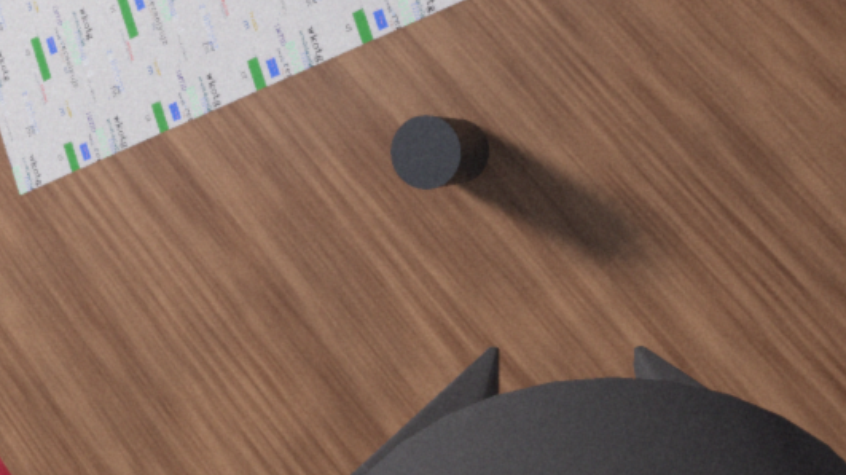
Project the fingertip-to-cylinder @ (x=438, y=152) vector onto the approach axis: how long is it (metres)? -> 0.135 meters
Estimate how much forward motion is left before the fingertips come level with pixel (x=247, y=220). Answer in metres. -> 0.193 meters
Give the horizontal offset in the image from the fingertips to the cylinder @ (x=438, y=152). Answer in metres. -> left by 0.040 meters
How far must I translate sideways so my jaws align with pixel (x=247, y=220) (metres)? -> left by 0.143 meters
